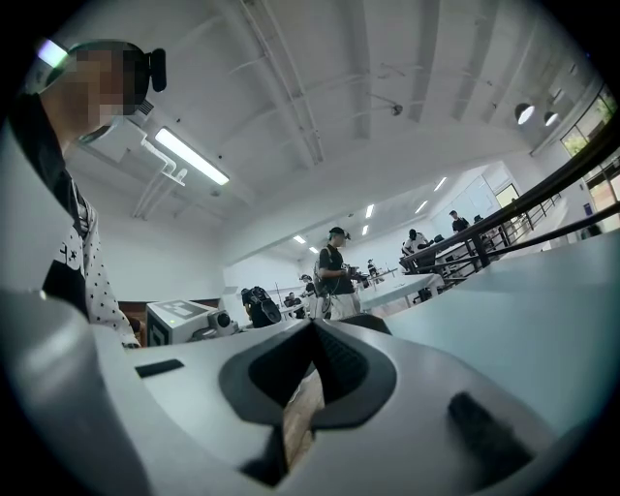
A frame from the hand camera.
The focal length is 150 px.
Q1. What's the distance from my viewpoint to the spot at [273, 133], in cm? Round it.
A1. about 202 cm

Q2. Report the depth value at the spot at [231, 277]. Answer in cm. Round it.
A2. about 311 cm

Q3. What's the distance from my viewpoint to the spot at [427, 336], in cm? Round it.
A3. about 36 cm

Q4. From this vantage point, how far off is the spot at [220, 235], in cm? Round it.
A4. about 323 cm

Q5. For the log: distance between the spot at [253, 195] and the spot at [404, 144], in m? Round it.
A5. about 3.57 m

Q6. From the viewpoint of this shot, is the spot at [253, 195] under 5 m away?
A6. yes

